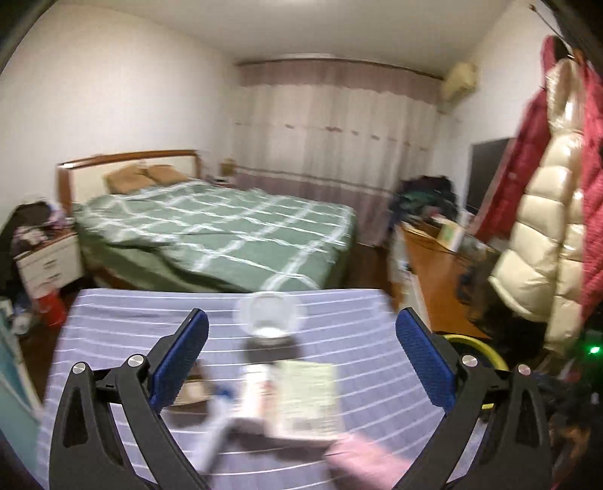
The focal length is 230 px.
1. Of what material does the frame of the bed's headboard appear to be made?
The frame of the headboard appears to be made of wood.
2. Let me check the distance from the green quilt at (226, 234) to the white plastic cup at (270, 319). [meters] A rough figure will do. Return JSON.
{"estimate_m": 1.0}
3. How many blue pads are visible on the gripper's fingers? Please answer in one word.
Two
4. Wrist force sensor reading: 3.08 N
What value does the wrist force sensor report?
3.08 N
5. how far between the pale box at (307, 400) and the spot at (132, 324)
[meters] A rough figure will do. Return JSON.
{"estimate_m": 0.3}
6. What is the distance between the camera and the pale box at (307, 400) (meters)? A rough figure will do. Return JSON.
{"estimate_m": 0.2}
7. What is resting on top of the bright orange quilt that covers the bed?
The quilt covering the bed is not orange but green with pale lines, and brown pillows rest at its head.
8. How much further away from here is the green quilt at (226, 234) than the spot at (132, 324) (meters)? A rough figure will do. Return JSON.
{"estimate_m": 0.9}
